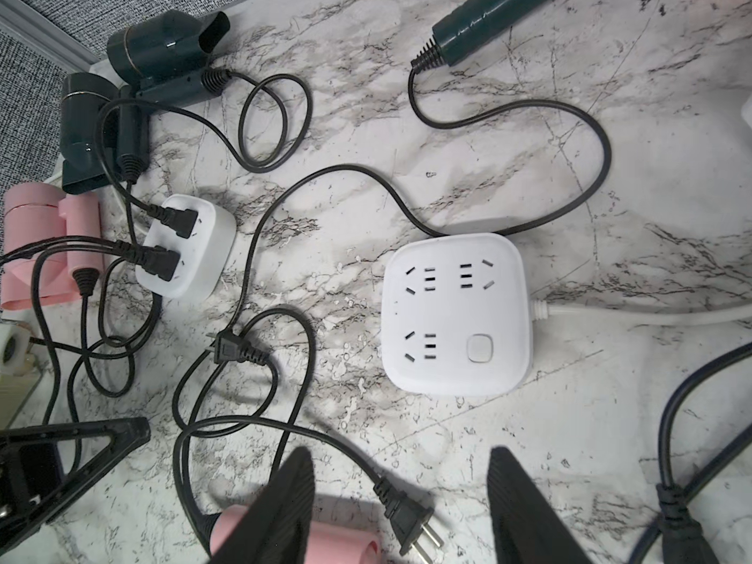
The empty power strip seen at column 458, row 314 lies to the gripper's right.
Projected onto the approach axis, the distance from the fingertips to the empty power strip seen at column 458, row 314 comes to 0.14 meters.
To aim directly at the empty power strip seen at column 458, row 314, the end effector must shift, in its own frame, down.
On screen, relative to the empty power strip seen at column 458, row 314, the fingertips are lower.
